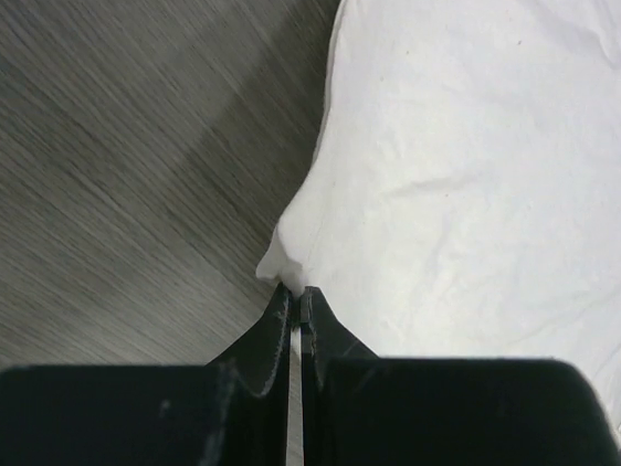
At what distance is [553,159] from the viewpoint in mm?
360

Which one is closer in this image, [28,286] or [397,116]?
[28,286]

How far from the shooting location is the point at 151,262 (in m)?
0.216

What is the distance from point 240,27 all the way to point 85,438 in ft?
0.716

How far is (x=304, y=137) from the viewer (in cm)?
24.4

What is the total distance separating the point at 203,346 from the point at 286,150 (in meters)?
0.117

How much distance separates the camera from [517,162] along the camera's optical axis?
1.109 ft

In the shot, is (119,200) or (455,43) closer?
(119,200)

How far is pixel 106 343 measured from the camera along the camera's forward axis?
0.213 m

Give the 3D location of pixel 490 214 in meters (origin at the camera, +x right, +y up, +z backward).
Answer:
(0.138, 0.014, -0.334)

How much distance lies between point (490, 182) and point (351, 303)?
144 millimetres

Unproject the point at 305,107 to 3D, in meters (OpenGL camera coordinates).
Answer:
(-0.003, 0.069, -0.240)

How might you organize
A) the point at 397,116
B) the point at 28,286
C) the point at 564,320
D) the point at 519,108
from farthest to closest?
1. the point at 564,320
2. the point at 519,108
3. the point at 397,116
4. the point at 28,286

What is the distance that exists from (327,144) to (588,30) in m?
0.263

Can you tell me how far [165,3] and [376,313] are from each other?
21.7 centimetres

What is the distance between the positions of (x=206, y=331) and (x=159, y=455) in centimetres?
21.8

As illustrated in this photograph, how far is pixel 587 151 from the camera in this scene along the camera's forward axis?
0.383m

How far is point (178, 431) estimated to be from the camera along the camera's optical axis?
1.19 inches

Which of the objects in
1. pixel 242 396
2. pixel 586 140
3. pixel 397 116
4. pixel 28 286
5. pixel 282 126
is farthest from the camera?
pixel 586 140

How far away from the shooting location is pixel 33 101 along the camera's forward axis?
0.178 m

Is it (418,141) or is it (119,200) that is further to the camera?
(418,141)

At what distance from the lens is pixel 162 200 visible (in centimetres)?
21.2

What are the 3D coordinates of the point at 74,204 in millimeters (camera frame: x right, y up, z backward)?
(-106, 13, -194)
